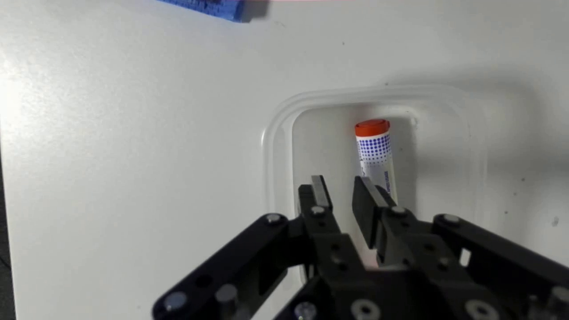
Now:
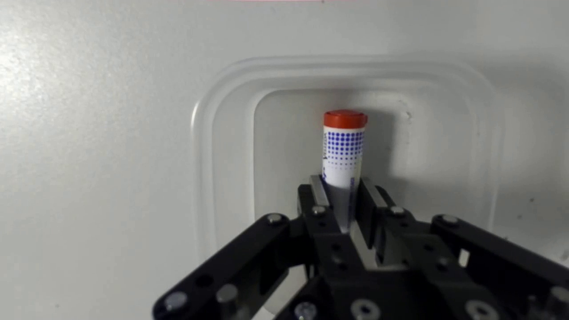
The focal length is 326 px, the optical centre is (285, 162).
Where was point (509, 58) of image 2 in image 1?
[490, 72]
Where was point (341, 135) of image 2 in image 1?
[370, 141]
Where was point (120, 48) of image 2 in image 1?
[186, 88]
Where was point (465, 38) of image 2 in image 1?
[455, 60]
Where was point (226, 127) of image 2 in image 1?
[271, 143]
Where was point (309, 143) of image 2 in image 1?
[339, 150]
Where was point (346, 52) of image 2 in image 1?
[363, 77]
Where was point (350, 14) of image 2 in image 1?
[364, 48]
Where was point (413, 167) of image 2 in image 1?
[423, 162]
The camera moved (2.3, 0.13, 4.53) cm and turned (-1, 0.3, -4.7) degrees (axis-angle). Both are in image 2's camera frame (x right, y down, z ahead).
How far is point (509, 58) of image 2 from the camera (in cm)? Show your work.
Same point in image 1: (490, 72)
Lens distortion: small
With the camera's turn undone = (490, 72) rotated by (1, -0.3, 4.7) degrees = (495, 83)
Disparity in y = 83 − 58 = 25 px
Pixels from centre = 83 − 162 = -79 px
Depth = (focal length × move down − pixels from centre × move ahead) / disparity = (326 × 0.13 − (-79) × 4.53) / 25 = (42.38 − (-357.87)) / 25 = 400.25 / 25 = 16.0 cm
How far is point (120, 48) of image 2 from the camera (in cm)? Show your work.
Same point in image 1: (186, 88)
Lens distortion: small
With the camera's turn undone = (186, 88) rotated by (1, -0.3, 4.7) degrees = (190, 74)
Disparity in x = 190 − 120 = 70 px
Pixels from centre = 190 − 285 = -95 px
Depth = (focal length × move right − pixels from centre × move ahead) / disparity = (326 × 2.3 − (-95) × 4.53) / 70 = (749.8 − (-430.35)) / 70 = 1180.15 / 70 = 16.9 cm
